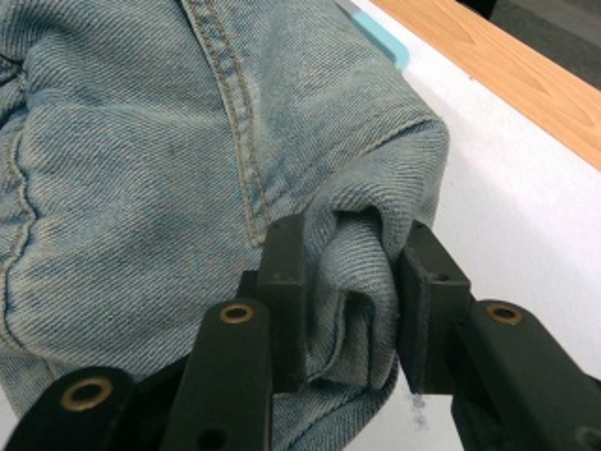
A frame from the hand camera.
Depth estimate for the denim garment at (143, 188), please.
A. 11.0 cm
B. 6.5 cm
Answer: A. 11.0 cm
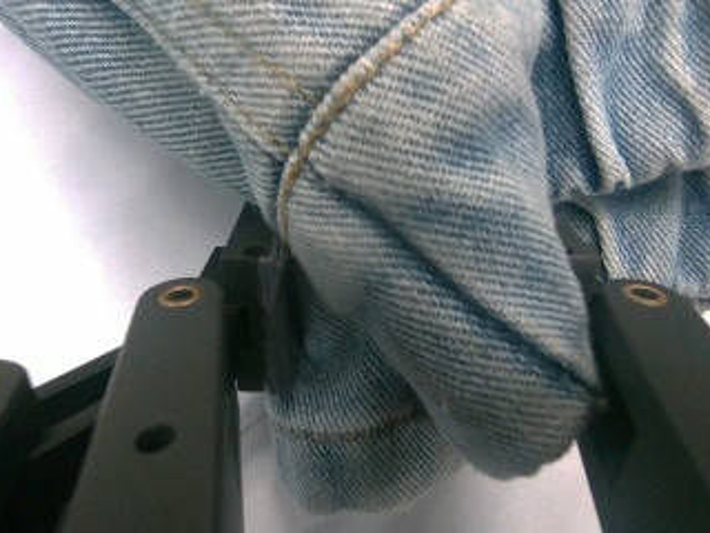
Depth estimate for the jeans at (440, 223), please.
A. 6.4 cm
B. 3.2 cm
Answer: A. 6.4 cm
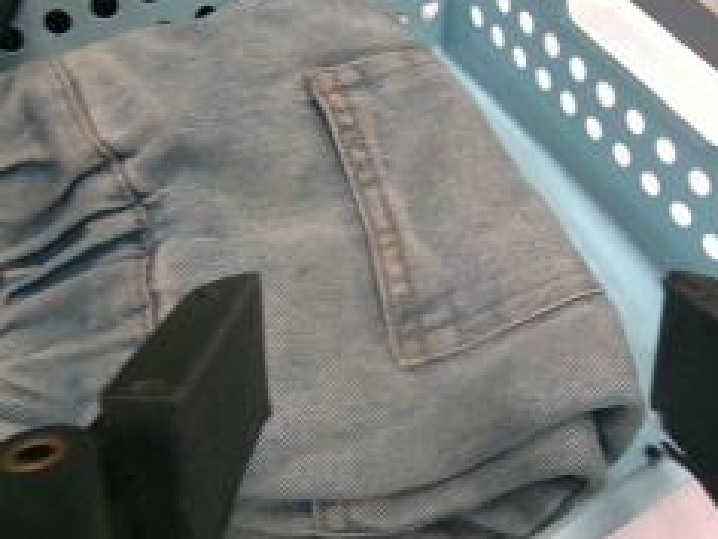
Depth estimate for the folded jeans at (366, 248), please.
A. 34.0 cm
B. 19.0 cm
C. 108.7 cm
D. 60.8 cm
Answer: B. 19.0 cm
